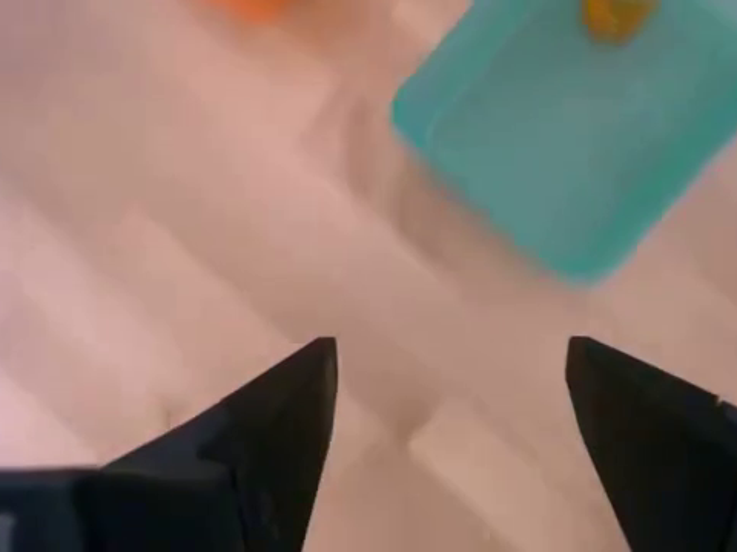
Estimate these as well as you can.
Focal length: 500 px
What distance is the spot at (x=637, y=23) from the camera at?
26.5 cm.
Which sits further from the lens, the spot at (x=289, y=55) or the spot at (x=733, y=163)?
The spot at (x=289, y=55).
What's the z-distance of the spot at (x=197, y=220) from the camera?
32.5 cm.
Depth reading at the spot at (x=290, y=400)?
7.7 cm.
